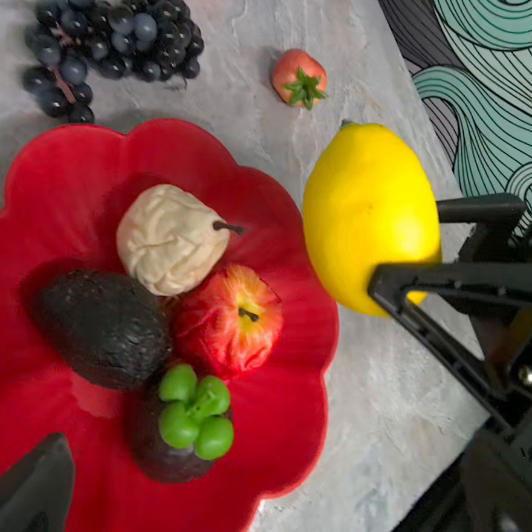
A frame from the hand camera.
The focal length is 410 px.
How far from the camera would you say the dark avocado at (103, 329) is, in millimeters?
221 mm.

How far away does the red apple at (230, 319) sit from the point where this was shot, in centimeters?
25.1 cm.

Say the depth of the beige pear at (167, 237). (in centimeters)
24.7 cm.

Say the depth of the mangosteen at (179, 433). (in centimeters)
21.8 cm.

